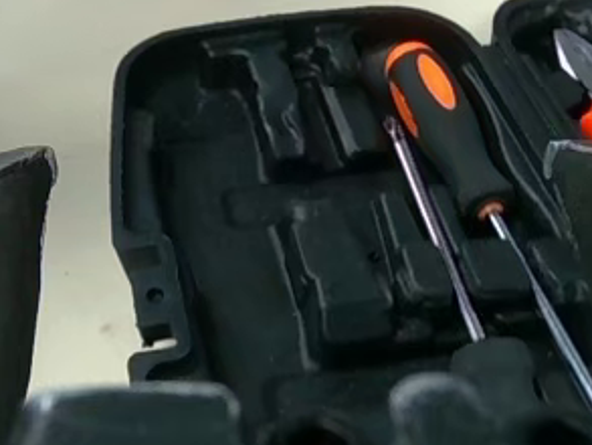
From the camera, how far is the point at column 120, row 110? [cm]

25.9cm

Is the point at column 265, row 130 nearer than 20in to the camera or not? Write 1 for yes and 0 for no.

1

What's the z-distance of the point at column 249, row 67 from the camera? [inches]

11.3in

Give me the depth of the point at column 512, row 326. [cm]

23.2cm

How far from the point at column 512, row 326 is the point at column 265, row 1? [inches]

7.5in

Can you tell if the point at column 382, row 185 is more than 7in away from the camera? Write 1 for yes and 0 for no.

1

